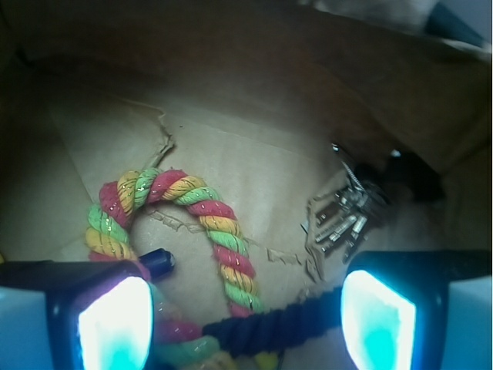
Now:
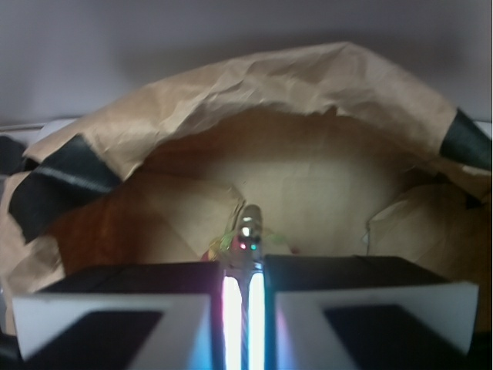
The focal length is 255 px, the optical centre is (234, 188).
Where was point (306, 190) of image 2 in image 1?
[250, 154]
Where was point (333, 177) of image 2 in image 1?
[281, 148]
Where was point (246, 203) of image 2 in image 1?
[177, 148]
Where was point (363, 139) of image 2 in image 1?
[319, 113]
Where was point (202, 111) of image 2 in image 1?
out of view
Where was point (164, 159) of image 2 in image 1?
[91, 68]
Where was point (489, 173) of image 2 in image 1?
[482, 48]
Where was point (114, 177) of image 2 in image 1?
moved
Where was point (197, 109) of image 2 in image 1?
out of view
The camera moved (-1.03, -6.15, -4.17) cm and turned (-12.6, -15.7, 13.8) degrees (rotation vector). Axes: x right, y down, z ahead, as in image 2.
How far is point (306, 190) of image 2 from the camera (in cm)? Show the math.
In image 1: (250, 154)
Lens distortion: small
With the camera's turn undone = (250, 154) rotated by (12.6, 15.7, -13.8) degrees = (309, 79)
Parallax in y = 79 - 190 = -111 px
Pixels from centre = 79 - 188 = -109 px
Depth = (focal length × move down - pixels from centre × move ahead) / parallax = (255 × (-6.15) - (-109) × (-4.17)) / (-111) = (-1568.25 - 454.53) / (-111) = -2022.78 / (-111) = 18.2 cm
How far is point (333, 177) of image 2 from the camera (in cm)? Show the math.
In image 1: (281, 148)
Lens distortion: small
With the camera's turn undone = (281, 148) rotated by (12.6, 15.7, -13.8) degrees = (344, 59)
Parallax in y = 59 - 177 = -118 px
Pixels from centre = 59 - 188 = -129 px
Depth = (focal length × move down - pixels from centre × move ahead) / parallax = (255 × (-6.15) - (-129) × (-4.17)) / (-118) = (-1568.25 - 537.93) / (-118) = -2106.18 / (-118) = 17.8 cm
